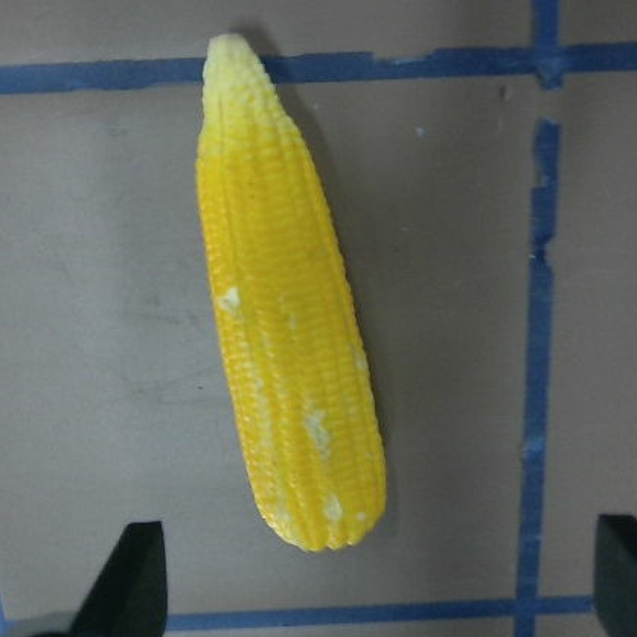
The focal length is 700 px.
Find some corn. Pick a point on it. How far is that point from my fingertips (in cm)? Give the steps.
Where the fingertips would meet: at (374, 535), depth ≈ 16.0 cm
Corn: at (293, 355), depth ≈ 24.5 cm
Ahead = object depth - fingertip depth = 24.5 - 16.0 = 8.5 cm
Right of the fingertips ≈ -2.2 cm
Down from the fingertips ≈ -3.2 cm
Distance = √(ahead² + right² + down²) = √(8.5² + (-2.2)² + (-3.2)²) = 9.3 cm
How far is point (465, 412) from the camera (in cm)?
27.2
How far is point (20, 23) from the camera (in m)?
0.227
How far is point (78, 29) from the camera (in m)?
0.228
